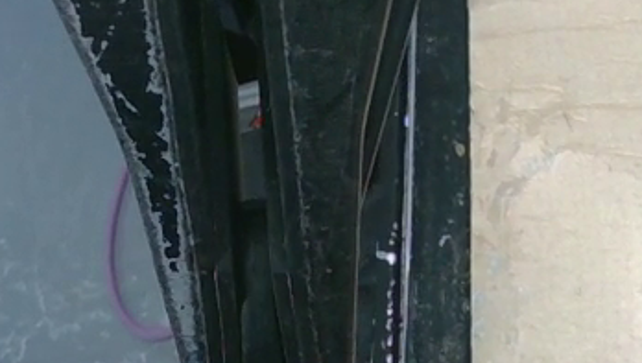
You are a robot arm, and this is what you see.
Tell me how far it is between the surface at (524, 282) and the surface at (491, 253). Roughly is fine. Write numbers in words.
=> Twenty-two millimetres
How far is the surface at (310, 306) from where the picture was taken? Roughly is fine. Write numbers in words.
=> One hundred one millimetres
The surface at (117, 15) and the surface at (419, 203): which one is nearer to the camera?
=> The surface at (117, 15)
